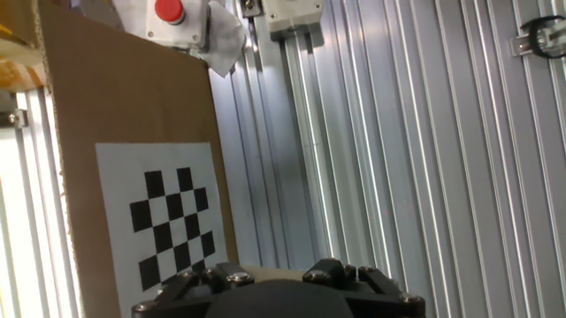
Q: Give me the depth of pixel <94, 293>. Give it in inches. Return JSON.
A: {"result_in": 13.3}
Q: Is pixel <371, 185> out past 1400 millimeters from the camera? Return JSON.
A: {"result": false}
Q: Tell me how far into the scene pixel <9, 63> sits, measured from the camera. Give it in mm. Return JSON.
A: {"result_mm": 472}
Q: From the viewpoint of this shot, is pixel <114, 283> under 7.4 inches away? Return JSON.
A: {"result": false}
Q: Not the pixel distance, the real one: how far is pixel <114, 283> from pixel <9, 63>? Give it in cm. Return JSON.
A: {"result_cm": 30.4}
